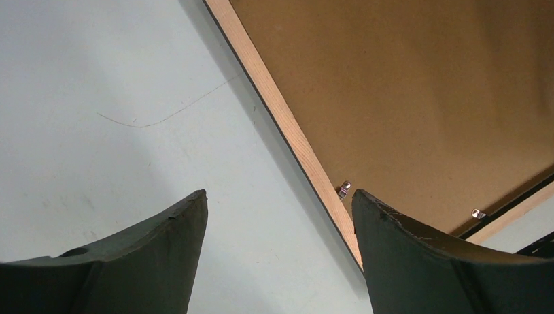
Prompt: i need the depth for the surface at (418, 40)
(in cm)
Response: The surface at (418, 40) sits about 26.4 cm away.

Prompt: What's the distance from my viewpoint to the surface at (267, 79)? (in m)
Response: 0.244 m or so.

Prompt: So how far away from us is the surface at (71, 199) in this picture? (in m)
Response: Somewhere near 0.248 m.

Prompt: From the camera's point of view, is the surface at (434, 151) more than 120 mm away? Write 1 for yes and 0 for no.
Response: 1

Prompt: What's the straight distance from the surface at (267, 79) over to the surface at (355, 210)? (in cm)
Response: It comes to 14.3 cm.

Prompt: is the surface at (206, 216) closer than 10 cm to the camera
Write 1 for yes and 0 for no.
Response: 0

